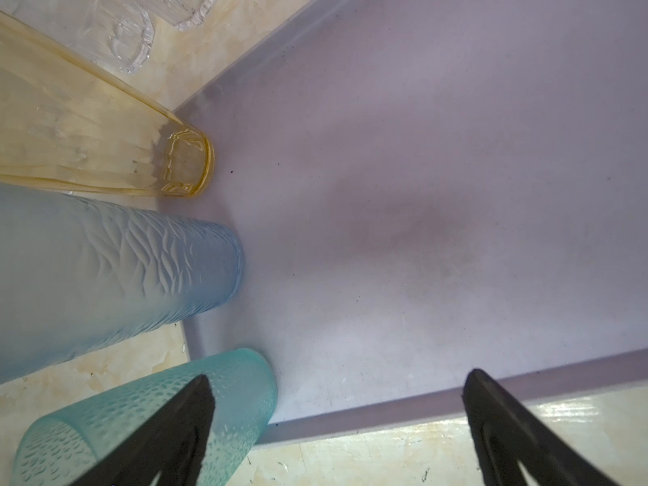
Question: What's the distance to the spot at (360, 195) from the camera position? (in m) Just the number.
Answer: 0.185

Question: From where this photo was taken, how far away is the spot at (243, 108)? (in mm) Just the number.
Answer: 229

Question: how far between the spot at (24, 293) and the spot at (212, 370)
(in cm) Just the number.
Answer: 10.1

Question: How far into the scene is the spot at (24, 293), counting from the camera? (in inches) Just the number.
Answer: 4.1

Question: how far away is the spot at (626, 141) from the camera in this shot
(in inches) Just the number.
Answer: 4.9

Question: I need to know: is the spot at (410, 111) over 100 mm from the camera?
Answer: yes

